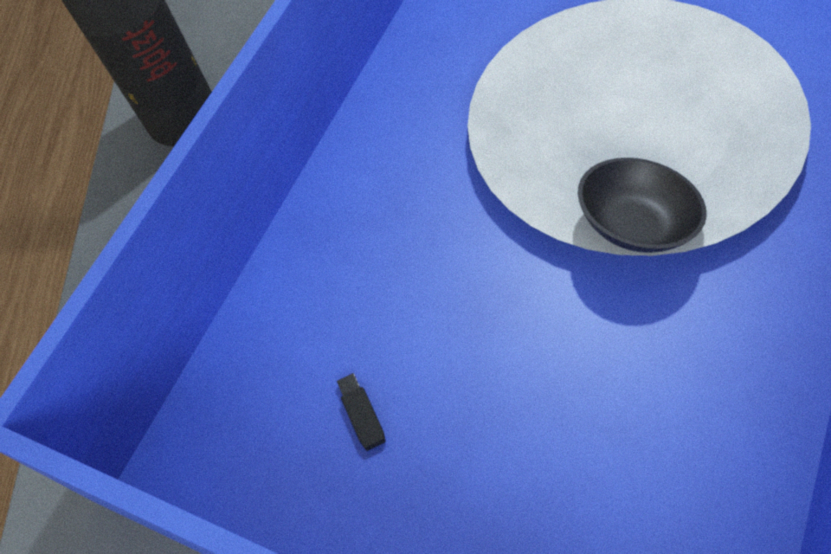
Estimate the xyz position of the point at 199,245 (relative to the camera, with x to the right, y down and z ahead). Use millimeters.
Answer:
(-136, -20, 507)

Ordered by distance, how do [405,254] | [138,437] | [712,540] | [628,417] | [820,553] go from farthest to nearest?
1. [405,254]
2. [138,437]
3. [628,417]
4. [712,540]
5. [820,553]

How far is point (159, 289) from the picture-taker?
19.00 inches

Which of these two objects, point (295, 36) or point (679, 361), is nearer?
point (679, 361)

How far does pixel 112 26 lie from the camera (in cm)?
53.0

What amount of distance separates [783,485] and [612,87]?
0.300 metres

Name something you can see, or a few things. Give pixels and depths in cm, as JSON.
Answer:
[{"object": "bowl", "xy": [641, 204], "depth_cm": 52.8}, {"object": "plug", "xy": [361, 413], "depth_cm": 49.0}]

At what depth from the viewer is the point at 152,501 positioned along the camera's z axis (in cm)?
36.7

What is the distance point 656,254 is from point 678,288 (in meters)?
0.027

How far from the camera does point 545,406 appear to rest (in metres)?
0.485

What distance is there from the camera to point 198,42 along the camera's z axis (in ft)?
2.266

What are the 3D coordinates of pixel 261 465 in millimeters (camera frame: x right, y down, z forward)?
(-93, 115, 492)

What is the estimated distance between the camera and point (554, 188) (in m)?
0.553

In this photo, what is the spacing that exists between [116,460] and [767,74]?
50.5 cm

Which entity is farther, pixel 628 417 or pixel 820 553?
pixel 628 417

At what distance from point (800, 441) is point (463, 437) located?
19.0cm

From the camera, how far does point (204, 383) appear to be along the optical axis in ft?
1.722

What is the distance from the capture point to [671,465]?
45.8cm
